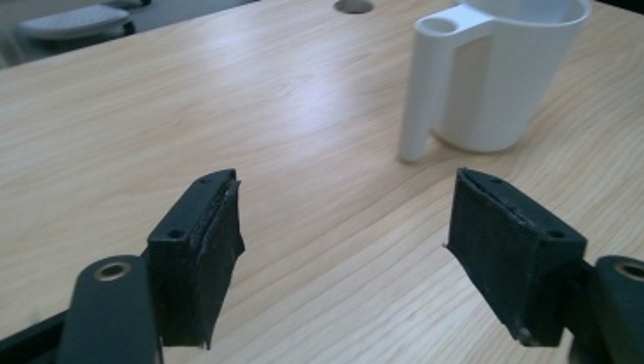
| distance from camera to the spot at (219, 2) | 1.87 metres |
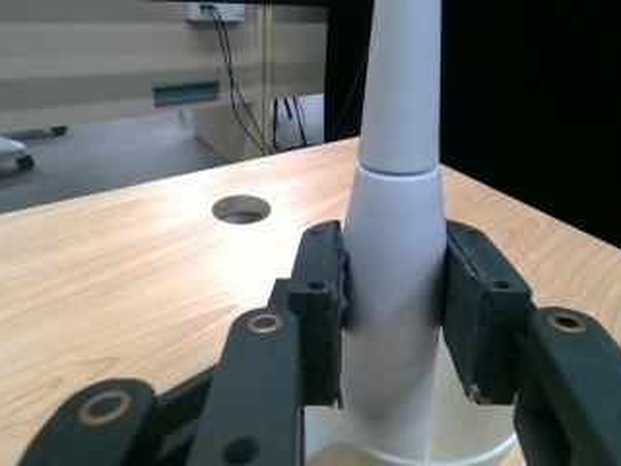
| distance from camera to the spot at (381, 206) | 0.09 metres |
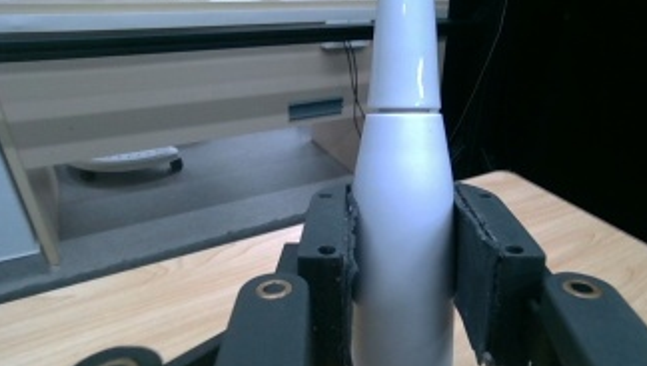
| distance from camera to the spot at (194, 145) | 2.12 metres |
